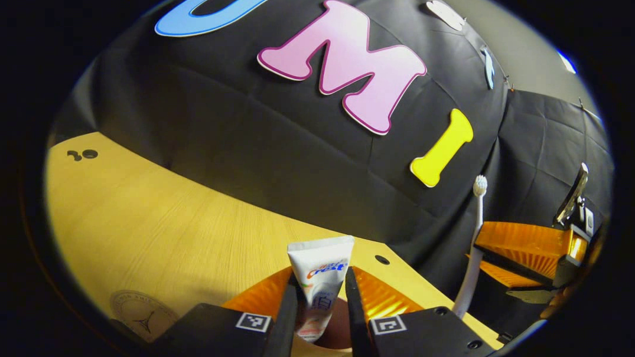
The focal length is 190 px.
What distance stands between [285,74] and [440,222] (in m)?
0.834

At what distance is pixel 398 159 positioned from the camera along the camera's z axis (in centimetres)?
48.7

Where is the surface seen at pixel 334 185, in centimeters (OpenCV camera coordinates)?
(4.3, 2.0, 47.7)

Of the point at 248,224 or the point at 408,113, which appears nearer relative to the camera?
the point at 248,224

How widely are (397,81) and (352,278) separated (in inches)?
18.99

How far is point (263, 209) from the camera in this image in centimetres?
47.4

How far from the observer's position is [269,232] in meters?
0.381

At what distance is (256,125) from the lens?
364mm

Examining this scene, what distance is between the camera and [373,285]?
10.0 centimetres

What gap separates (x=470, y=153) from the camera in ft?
1.820

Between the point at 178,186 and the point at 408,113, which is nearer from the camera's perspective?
the point at 178,186

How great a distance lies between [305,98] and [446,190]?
621 millimetres

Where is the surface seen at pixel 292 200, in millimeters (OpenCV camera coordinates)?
(-64, 64, 475)

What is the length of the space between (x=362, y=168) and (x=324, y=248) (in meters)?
0.397

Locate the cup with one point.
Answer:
[335,339]

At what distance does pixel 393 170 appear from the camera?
1.641ft

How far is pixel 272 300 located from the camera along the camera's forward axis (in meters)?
0.084
